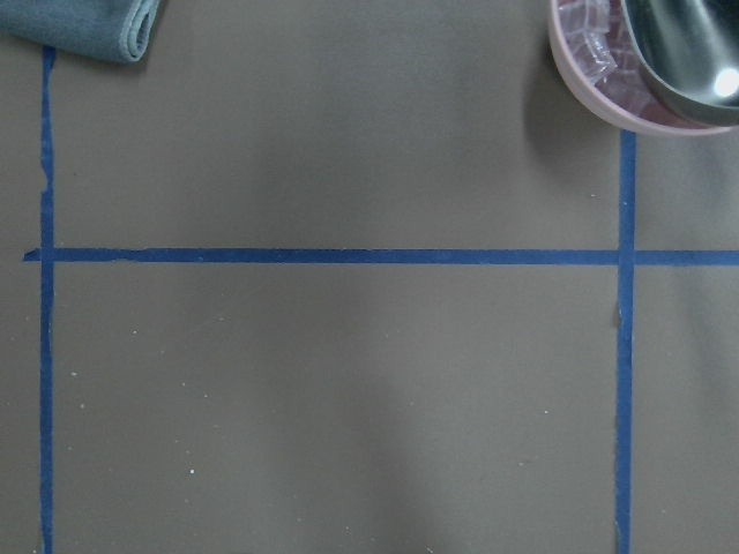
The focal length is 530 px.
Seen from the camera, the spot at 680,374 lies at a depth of thirty-five centimetres.
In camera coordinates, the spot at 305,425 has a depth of thirty-seven centimetres.
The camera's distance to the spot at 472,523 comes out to thirty-six centimetres.
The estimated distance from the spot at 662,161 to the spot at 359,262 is twenty-one centimetres.
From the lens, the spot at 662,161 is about thirty-five centimetres away.
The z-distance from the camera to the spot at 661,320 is thirty-five centimetres.
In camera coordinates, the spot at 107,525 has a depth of thirty-eight centimetres.
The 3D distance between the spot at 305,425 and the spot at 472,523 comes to thirteen centimetres.
